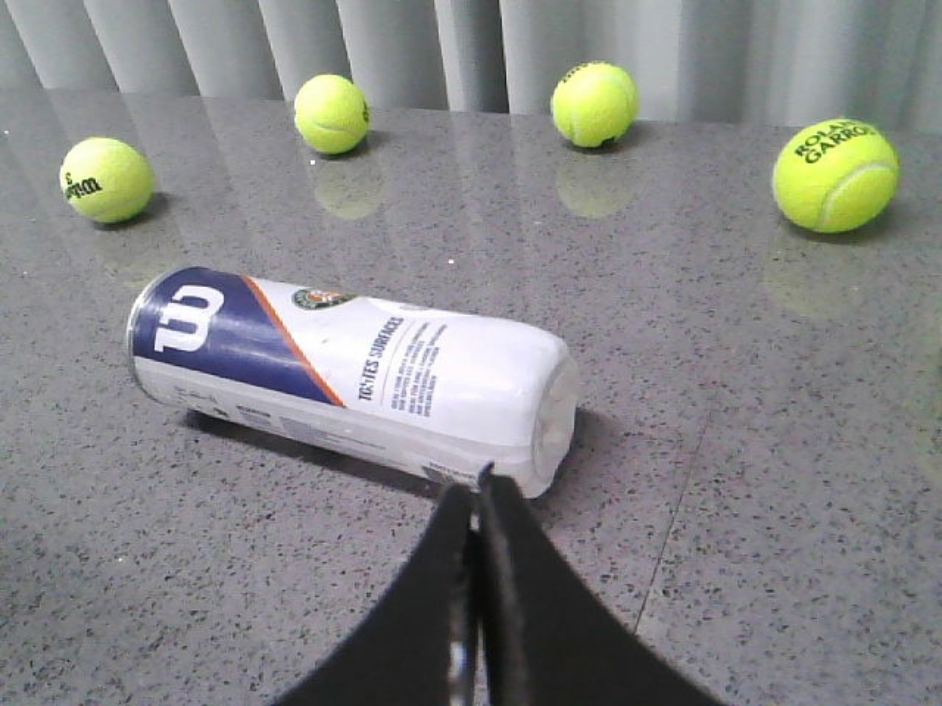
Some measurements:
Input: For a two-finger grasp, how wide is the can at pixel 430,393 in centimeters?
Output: 7.0 centimetres
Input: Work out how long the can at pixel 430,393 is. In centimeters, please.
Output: 21.7 centimetres
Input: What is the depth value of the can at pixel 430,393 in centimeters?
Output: 28.7 centimetres
